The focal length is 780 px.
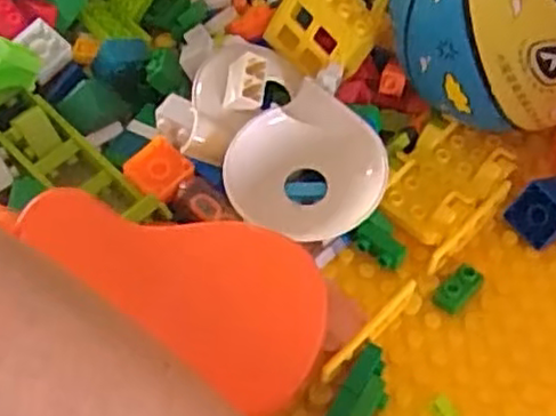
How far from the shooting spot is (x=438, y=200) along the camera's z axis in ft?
1.560

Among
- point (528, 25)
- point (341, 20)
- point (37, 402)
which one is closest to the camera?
point (37, 402)

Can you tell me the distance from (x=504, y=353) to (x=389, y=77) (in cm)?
19.7

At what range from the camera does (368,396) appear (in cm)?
41.9

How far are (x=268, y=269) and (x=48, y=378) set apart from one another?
202 millimetres

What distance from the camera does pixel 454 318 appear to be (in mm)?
462

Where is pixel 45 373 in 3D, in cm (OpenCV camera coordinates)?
(-6.5, 4.6, 21.4)

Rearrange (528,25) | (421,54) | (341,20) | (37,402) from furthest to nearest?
(341,20), (421,54), (528,25), (37,402)

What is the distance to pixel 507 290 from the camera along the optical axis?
475mm

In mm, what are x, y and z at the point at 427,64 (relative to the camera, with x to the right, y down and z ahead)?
(88, -85, 470)

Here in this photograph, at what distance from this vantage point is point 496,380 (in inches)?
17.35

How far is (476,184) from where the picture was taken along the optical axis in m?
0.496

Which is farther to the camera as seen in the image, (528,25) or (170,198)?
(170,198)

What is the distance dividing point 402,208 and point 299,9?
0.518 ft

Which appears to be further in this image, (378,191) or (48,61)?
(48,61)

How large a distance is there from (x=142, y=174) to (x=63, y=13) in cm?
17.1

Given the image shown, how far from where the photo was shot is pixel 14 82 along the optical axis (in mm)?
497

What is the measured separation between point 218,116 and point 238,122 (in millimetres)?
13

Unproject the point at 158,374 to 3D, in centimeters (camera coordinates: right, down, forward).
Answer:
(-3.6, 4.9, 23.1)

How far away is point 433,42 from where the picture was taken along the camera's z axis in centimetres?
45.3

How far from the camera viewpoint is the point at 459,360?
44.9cm

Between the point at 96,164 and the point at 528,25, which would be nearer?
the point at 528,25

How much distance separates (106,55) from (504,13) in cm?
28.8
